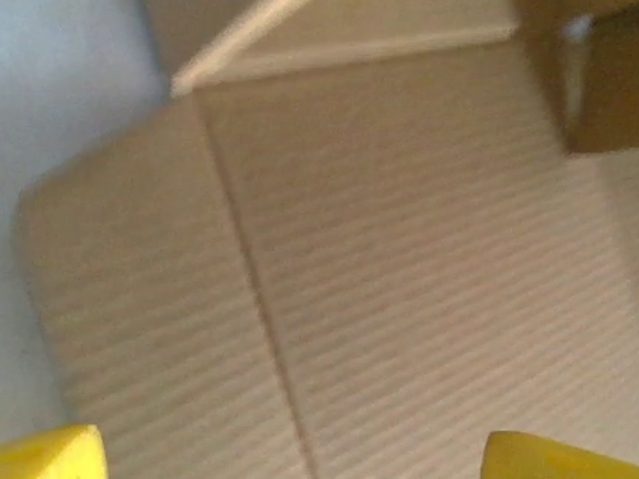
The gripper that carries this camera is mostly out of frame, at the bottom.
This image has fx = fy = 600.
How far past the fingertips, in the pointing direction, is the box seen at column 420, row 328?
3 inches.

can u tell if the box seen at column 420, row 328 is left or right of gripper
Right.

